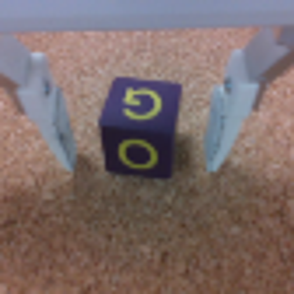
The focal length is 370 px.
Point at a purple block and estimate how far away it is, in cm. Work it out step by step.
Position in the image: (138, 120)
Edges: (132, 174), (143, 80)
Apparent span = sqrt((143 - 132)**2 + (174 - 80)**2) = 95 px
Real span ~ 4.7 cm
Depth = focal length * real span / apparent span = 370 * 4.7 / 95 = 18.3 cm
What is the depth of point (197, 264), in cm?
15.9
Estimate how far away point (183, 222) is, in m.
0.172
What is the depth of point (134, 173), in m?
0.186
